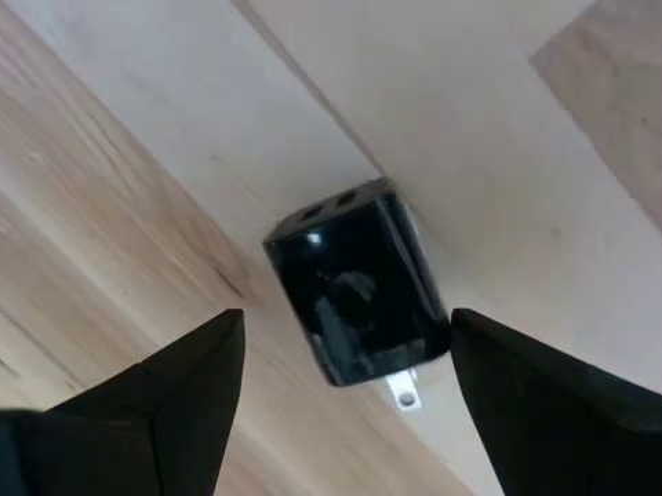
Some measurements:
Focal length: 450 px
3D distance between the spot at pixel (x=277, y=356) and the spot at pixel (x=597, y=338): 92 millimetres
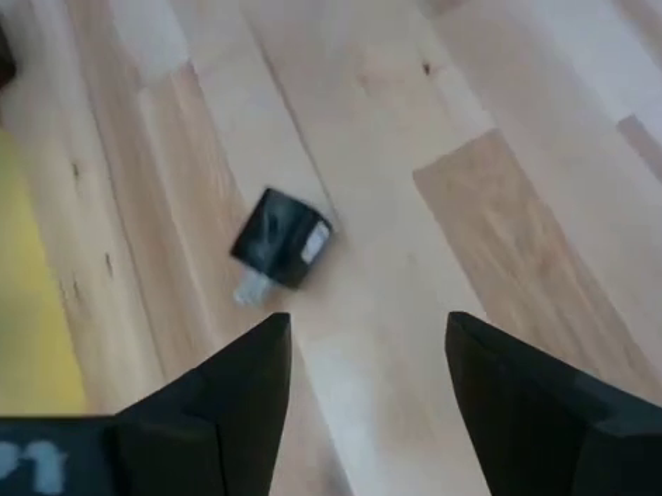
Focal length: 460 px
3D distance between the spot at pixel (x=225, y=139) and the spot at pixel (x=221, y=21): 88 millimetres
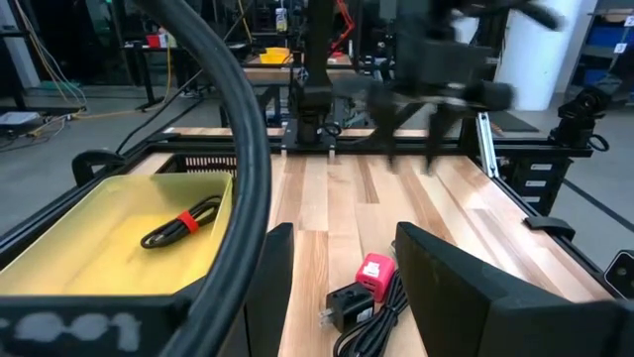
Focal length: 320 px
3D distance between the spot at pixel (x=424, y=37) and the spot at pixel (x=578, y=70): 5209 millimetres
